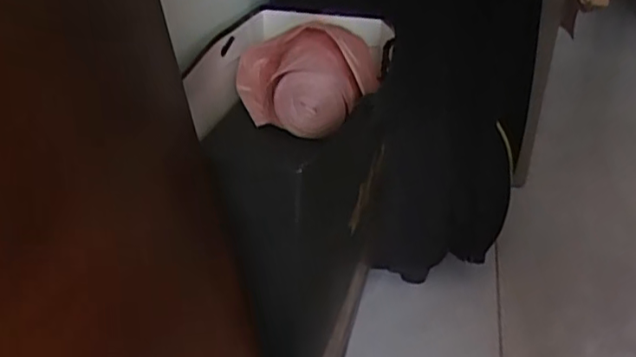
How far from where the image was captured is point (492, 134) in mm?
678

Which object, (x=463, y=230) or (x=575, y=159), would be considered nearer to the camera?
(x=463, y=230)

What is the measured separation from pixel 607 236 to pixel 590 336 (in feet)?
3.39

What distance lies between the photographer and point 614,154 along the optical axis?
5.567ft

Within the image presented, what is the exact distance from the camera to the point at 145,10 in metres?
0.25

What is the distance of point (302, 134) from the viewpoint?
525 mm

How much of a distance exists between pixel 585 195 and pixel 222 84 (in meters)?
1.35

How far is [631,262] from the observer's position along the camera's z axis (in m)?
1.67

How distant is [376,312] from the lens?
73.7 centimetres

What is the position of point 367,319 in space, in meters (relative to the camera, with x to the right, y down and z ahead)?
(0.059, 0.167, 0.727)

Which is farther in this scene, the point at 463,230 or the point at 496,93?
the point at 463,230

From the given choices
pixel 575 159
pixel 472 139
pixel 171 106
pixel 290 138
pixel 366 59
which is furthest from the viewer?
pixel 575 159

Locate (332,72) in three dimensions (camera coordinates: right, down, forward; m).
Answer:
(0.012, -0.087, 0.500)

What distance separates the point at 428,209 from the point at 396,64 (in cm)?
24.1

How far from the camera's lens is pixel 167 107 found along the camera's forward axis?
0.33 metres

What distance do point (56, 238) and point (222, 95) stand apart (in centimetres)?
29.6

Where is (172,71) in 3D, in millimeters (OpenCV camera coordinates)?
(-70, -52, 297)

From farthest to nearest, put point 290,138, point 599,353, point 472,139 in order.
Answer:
point 599,353 → point 472,139 → point 290,138

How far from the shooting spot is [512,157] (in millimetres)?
719

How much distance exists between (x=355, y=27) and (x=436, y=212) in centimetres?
23.0

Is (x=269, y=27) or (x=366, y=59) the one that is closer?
(x=366, y=59)

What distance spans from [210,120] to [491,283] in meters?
0.43

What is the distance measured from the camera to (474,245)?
77.1cm
